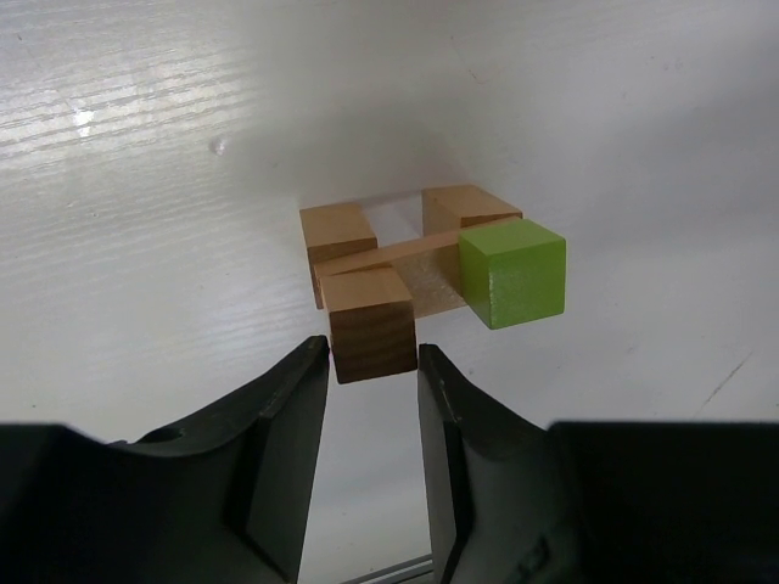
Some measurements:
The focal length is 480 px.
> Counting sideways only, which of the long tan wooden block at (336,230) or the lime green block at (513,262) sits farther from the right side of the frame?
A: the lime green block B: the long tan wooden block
B
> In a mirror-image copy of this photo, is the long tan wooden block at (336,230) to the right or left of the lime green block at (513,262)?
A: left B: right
B
